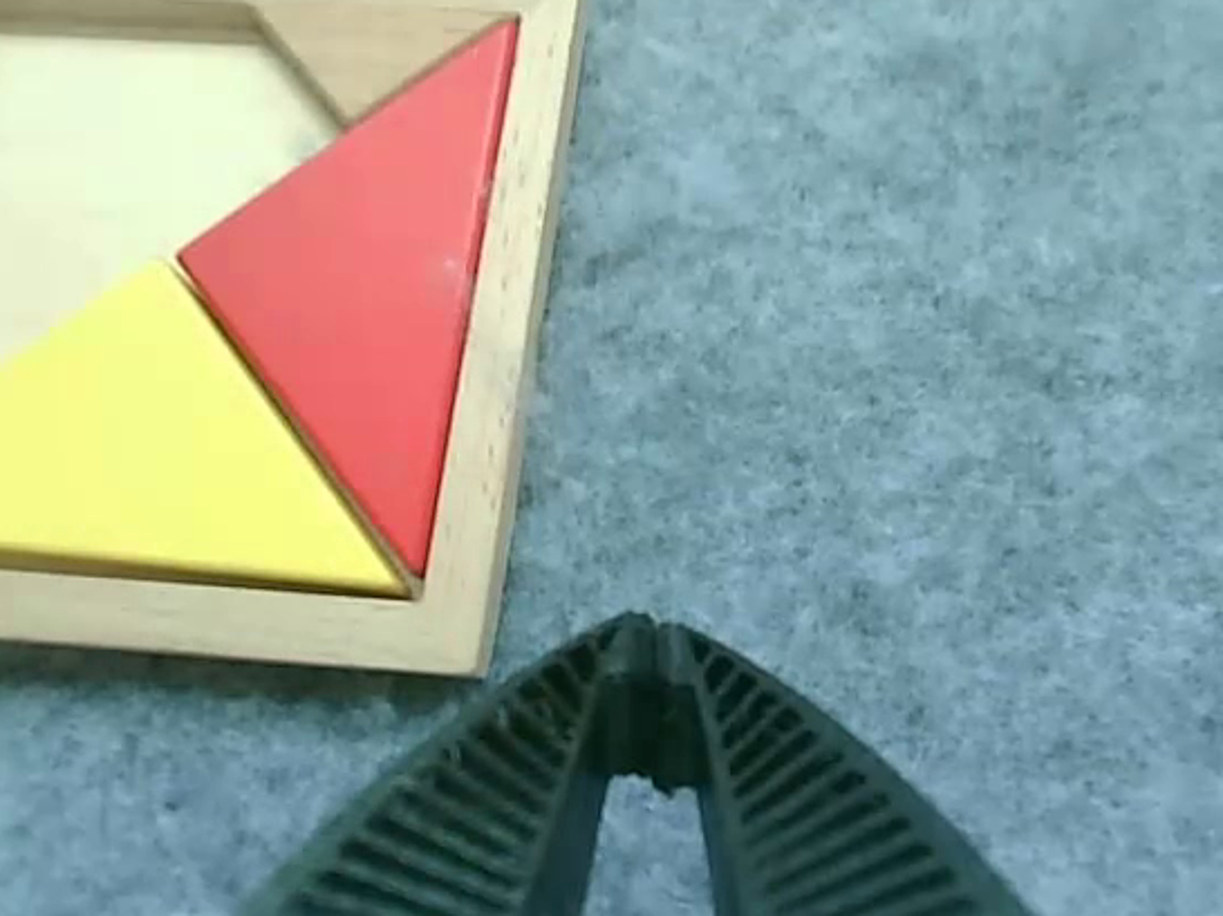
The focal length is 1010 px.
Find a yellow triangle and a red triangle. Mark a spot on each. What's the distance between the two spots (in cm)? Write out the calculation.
Yellow triangle: pixel (135, 451), depth ≈ 15.0 cm
Red triangle: pixel (339, 278), depth ≈ 15.7 cm
Gap across the image ≈ 3.8 cm
Depth gap = 15.7 - 15.0 = 0.7 cm
Straight-line distance = √(gap across the image² + depth gap²) = √(3.8² + 0.7²) = 3.9 cm
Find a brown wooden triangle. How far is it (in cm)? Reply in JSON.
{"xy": [359, 50], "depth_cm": 17.0}
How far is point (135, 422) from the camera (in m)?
0.151
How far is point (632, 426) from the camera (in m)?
0.158
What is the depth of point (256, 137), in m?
0.172
